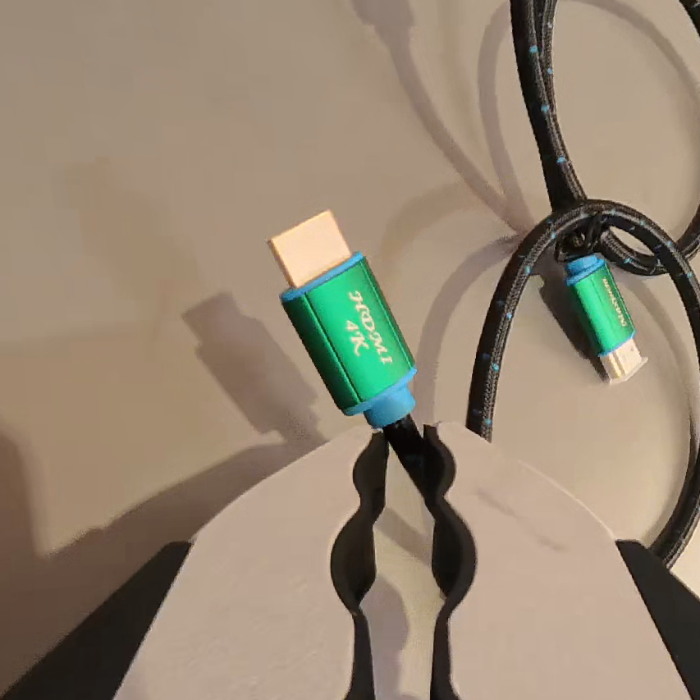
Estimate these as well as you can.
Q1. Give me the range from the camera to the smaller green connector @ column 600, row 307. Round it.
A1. 8 in

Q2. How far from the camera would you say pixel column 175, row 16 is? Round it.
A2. 8 in

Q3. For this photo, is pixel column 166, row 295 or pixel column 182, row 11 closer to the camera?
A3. pixel column 166, row 295

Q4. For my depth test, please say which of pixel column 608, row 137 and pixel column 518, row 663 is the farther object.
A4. pixel column 608, row 137

